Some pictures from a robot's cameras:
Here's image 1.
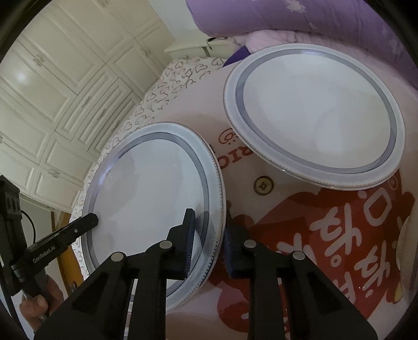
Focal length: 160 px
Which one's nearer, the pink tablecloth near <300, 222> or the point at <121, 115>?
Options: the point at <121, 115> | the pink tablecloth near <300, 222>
the pink tablecloth near <300, 222>
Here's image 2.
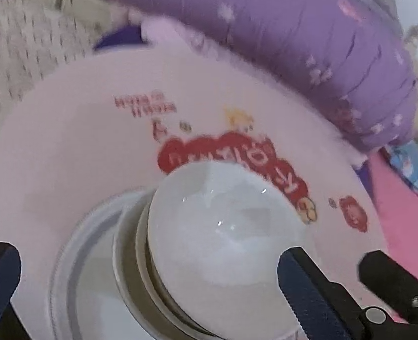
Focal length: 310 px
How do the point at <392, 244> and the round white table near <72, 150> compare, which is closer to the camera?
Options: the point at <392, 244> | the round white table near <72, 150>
the round white table near <72, 150>
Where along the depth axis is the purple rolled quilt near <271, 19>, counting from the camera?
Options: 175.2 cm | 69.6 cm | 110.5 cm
69.6 cm
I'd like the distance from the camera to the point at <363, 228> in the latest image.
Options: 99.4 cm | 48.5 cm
48.5 cm
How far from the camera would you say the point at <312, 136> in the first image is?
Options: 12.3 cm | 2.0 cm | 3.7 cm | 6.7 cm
12.3 cm
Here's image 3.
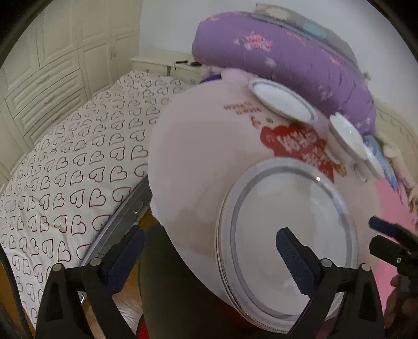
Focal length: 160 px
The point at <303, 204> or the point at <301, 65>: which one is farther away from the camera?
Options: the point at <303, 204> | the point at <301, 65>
the point at <301, 65>
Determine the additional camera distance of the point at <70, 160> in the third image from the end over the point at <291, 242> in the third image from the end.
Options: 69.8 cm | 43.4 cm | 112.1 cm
112.1 cm
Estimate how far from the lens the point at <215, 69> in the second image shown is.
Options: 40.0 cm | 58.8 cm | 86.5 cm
58.8 cm
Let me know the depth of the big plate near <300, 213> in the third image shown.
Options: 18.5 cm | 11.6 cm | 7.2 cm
18.5 cm
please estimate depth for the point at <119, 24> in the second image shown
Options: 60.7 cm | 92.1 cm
92.1 cm
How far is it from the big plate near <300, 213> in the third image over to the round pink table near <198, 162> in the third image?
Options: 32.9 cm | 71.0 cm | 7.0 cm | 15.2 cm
15.2 cm
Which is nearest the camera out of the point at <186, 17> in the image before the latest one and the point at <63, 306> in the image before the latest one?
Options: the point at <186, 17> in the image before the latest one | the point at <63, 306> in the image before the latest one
the point at <63, 306> in the image before the latest one
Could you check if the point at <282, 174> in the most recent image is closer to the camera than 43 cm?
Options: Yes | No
Yes
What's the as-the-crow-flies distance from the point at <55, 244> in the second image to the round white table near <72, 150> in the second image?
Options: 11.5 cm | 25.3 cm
11.5 cm
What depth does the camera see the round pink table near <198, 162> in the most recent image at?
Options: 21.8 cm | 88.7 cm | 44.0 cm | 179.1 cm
21.8 cm
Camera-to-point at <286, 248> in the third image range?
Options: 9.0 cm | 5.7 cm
9.0 cm
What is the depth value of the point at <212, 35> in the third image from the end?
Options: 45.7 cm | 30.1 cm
45.7 cm
